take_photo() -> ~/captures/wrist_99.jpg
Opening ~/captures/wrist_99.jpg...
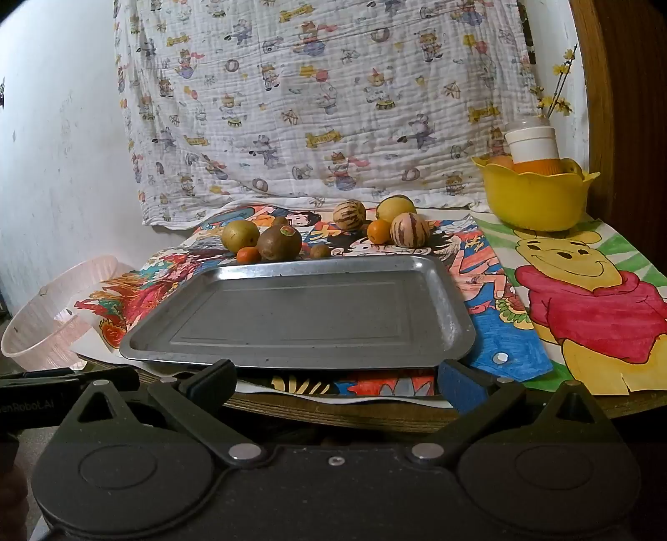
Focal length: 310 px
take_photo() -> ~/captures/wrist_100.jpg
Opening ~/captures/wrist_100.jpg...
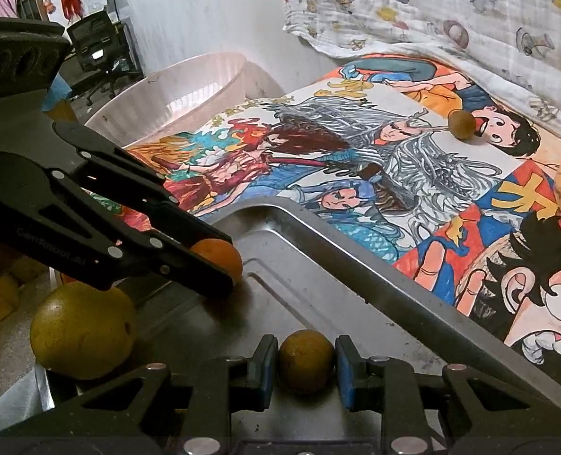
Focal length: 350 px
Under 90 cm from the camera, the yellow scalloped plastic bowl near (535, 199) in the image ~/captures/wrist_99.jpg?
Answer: yes
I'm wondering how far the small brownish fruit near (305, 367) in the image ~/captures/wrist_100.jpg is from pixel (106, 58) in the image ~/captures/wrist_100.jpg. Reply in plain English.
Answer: The distance separating pixel (106, 58) in the image ~/captures/wrist_100.jpg and the small brownish fruit near (305, 367) in the image ~/captures/wrist_100.jpg is roughly 389.5 cm.
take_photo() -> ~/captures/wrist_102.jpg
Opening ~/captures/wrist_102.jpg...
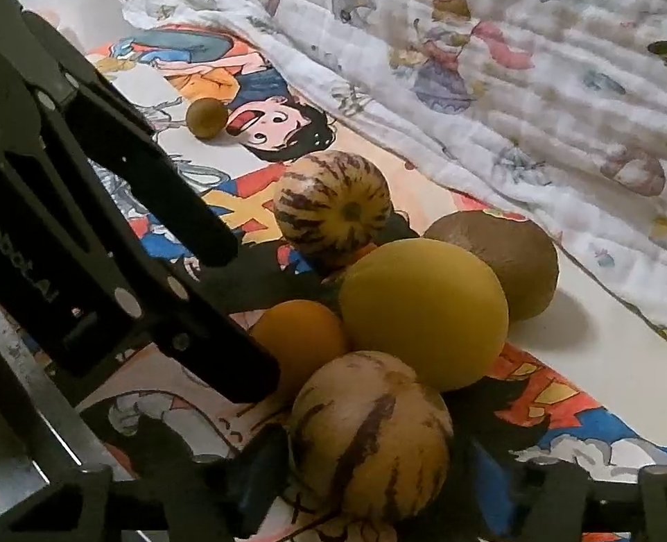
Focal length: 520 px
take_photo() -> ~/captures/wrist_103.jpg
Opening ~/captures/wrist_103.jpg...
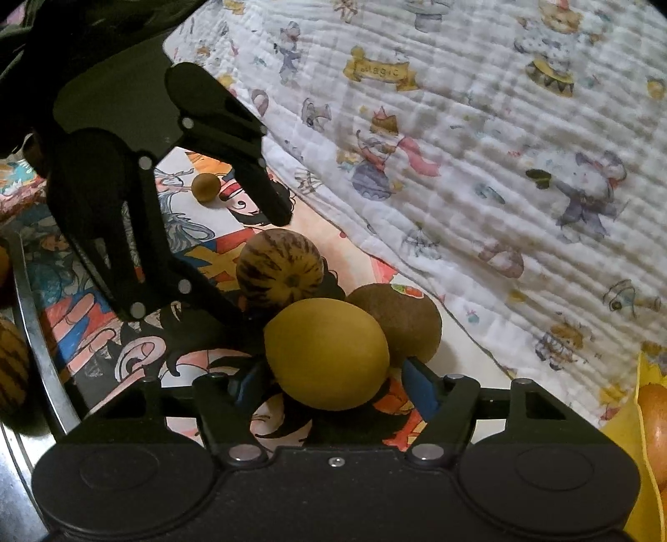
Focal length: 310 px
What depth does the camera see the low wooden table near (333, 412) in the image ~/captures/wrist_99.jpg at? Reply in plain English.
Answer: The low wooden table near (333, 412) in the image ~/captures/wrist_99.jpg sits 18.7 cm from the camera.
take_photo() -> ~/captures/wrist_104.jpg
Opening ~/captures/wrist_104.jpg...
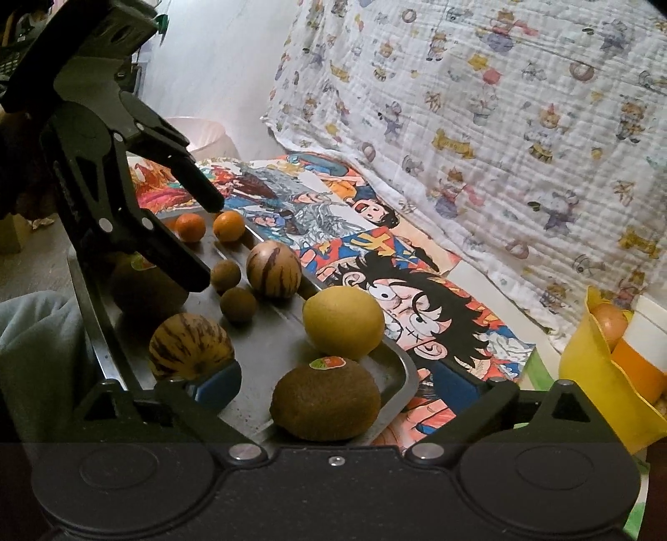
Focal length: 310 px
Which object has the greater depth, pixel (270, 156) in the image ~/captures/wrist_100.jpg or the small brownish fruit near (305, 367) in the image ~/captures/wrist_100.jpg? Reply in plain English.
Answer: Between the small brownish fruit near (305, 367) in the image ~/captures/wrist_100.jpg and pixel (270, 156) in the image ~/captures/wrist_100.jpg, the one that lies farther from the camera is pixel (270, 156) in the image ~/captures/wrist_100.jpg.
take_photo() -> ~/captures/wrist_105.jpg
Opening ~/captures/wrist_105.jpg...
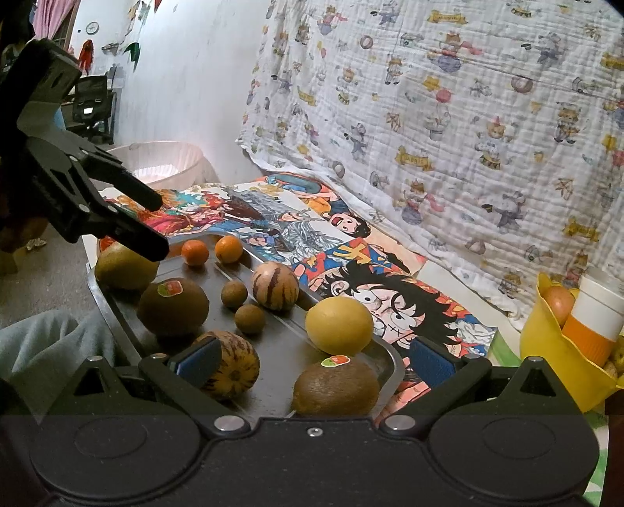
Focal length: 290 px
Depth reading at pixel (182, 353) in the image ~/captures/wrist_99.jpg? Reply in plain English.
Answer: The camera depth at pixel (182, 353) in the image ~/captures/wrist_99.jpg is 22.5 cm.
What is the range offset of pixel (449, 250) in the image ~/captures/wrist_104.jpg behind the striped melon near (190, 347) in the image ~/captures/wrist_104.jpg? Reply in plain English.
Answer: Behind the striped melon near (190, 347) in the image ~/captures/wrist_104.jpg, at a greater camera distance, sits pixel (449, 250) in the image ~/captures/wrist_104.jpg, by 30.5 cm.
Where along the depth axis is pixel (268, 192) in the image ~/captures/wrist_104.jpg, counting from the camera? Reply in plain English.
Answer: From where the picture was taken, pixel (268, 192) in the image ~/captures/wrist_104.jpg is about 43.4 cm away.
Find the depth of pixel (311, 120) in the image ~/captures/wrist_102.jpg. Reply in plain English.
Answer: The range from the camera to pixel (311, 120) in the image ~/captures/wrist_102.jpg is 35.5 cm.
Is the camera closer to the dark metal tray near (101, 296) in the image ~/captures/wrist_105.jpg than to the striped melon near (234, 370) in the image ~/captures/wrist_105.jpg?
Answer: no
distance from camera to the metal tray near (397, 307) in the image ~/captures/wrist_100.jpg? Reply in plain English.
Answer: The range from the camera to the metal tray near (397, 307) in the image ~/captures/wrist_100.jpg is 17.3 cm.
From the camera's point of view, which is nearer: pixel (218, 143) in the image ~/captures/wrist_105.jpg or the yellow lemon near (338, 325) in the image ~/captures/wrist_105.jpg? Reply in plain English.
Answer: Weighing pixel (218, 143) in the image ~/captures/wrist_105.jpg against the yellow lemon near (338, 325) in the image ~/captures/wrist_105.jpg for camera distance, the nearer is the yellow lemon near (338, 325) in the image ~/captures/wrist_105.jpg.
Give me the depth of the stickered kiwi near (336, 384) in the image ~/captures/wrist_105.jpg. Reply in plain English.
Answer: As far as I can tell, the stickered kiwi near (336, 384) in the image ~/captures/wrist_105.jpg is 19.3 cm from the camera.
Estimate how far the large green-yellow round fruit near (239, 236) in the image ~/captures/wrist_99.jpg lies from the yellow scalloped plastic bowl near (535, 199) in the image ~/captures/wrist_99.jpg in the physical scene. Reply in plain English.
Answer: Between the yellow scalloped plastic bowl near (535, 199) in the image ~/captures/wrist_99.jpg and the large green-yellow round fruit near (239, 236) in the image ~/captures/wrist_99.jpg, the distance is 43.3 cm.
